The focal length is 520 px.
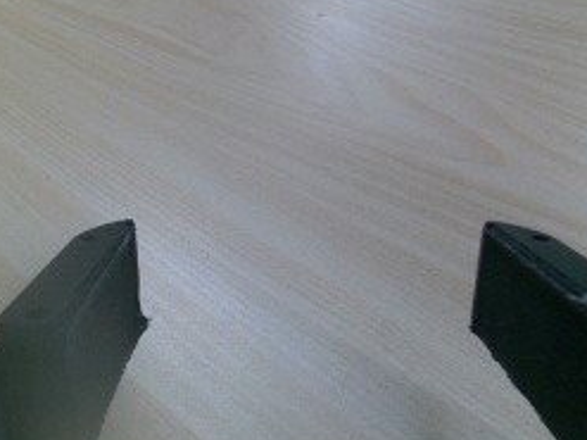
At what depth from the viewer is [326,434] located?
132 millimetres

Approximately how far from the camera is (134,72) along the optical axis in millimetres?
227

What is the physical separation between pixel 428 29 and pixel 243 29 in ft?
0.274

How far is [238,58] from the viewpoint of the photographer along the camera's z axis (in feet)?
0.746

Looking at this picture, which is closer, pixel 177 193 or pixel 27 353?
pixel 27 353

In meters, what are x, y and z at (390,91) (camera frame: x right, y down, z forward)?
(0.038, -0.051, 0.208)

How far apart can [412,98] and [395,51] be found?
0.031 m

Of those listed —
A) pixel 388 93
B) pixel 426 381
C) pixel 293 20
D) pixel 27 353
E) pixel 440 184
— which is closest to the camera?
pixel 27 353

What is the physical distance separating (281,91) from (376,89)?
0.125 ft

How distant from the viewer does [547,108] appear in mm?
197

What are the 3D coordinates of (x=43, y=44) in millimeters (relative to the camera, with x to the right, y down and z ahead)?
(-123, -87, 246)

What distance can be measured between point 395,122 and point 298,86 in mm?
44

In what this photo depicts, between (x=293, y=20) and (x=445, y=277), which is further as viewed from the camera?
(x=293, y=20)

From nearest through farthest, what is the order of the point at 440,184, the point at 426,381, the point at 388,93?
the point at 426,381, the point at 440,184, the point at 388,93

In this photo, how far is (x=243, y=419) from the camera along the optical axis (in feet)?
0.443

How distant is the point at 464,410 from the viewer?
134 mm

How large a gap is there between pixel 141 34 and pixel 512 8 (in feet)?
0.561

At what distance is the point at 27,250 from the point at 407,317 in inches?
5.01

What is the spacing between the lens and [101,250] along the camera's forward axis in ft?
0.279

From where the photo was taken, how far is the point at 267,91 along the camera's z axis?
0.213 m

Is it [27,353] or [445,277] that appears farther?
[445,277]

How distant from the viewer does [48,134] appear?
0.207 meters

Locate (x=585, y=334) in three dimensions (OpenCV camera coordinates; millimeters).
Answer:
(39, 15, 72)
